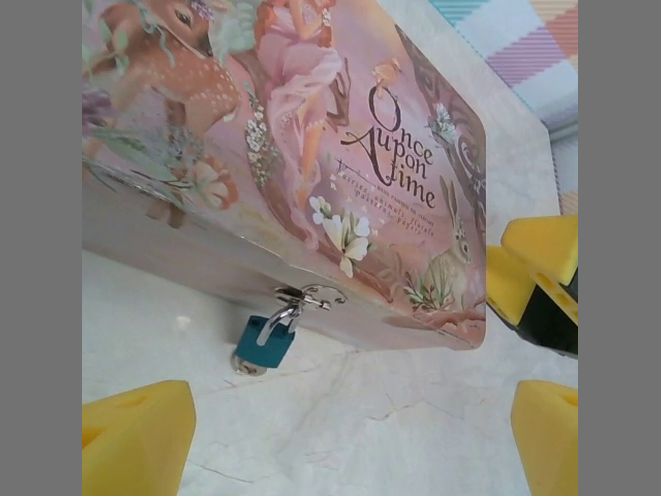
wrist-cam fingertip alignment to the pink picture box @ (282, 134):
1.1 inches left, 1.7 inches up.
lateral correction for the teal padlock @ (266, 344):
Left.
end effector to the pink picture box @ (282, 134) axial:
3.9 inches.
